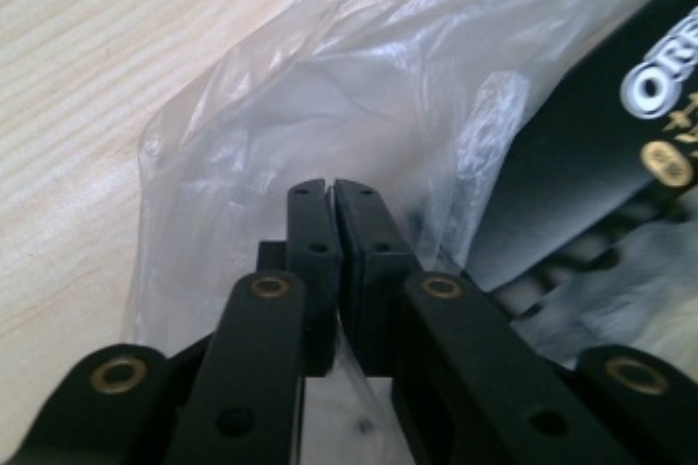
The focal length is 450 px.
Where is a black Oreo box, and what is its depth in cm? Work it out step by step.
Position in the image: (630, 134)
Edge pixels: (564, 77), (669, 201)
Apparent size = √((669 - 564)² + (201 - 77)²) = 162 px
Real size ≈ 4.5 cm
Depth = focal length × real size / apparent size = 450 × 4.5 / 162 = 12.5 cm
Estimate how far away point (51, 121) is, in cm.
14.9
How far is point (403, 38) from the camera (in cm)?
15.6
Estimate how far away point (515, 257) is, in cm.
11.5
